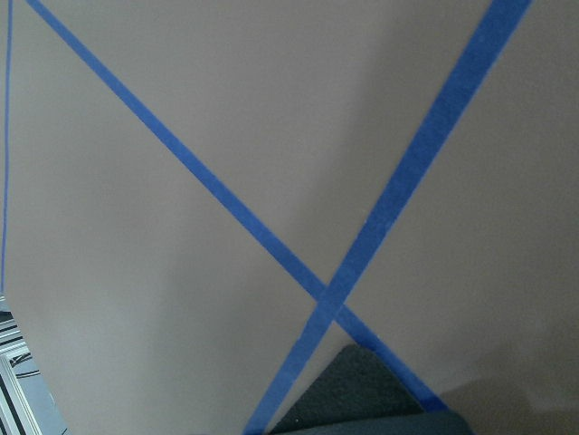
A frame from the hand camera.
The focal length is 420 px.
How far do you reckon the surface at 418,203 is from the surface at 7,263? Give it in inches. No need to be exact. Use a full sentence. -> A string stretched from the surface at 418,203 to the surface at 7,263 would measure 22 in.
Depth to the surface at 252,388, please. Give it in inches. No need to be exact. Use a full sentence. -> The depth of the surface at 252,388 is 9 in.
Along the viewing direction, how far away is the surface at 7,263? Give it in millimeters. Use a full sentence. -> The distance between the lens and the surface at 7,263 is 531 mm.
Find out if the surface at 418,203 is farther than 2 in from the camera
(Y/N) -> Y
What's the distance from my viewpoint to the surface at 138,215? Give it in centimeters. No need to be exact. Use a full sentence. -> The surface at 138,215 is at a depth of 28 cm.
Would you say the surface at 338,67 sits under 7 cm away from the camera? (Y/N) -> N
